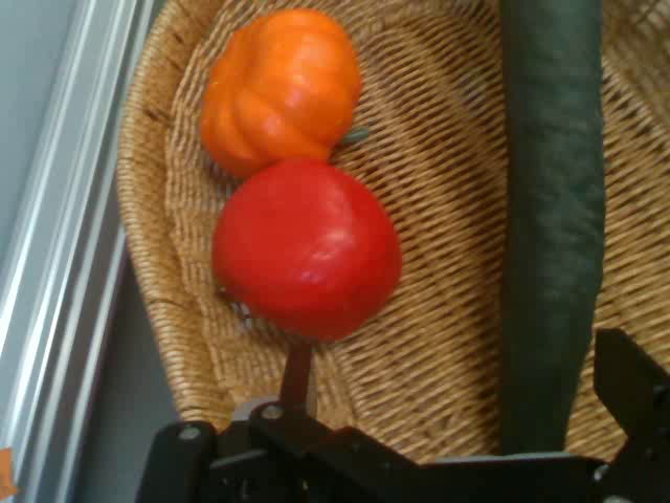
Give me the range from the camera to the red round fruit at pixel (x=306, y=249). (in centimeters) Digits only.
24.5
Report the point-to-point distance between the red round fruit at pixel (x=306, y=249) and the cucumber at pixel (x=551, y=211). (in centimeters) Digits only.
9.2
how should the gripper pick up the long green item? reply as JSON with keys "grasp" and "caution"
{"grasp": "close the jaws across its narrow side, near the middle of its length", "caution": "use light force and lift slowly so it doesn't tip or hit the basket rim"}
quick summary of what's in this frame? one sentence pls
A wicker basket holding a few pieces of real or fake produce, with part of a black gripper at the bottom edge.
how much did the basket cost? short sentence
Can't tell the basket's price from a photo.
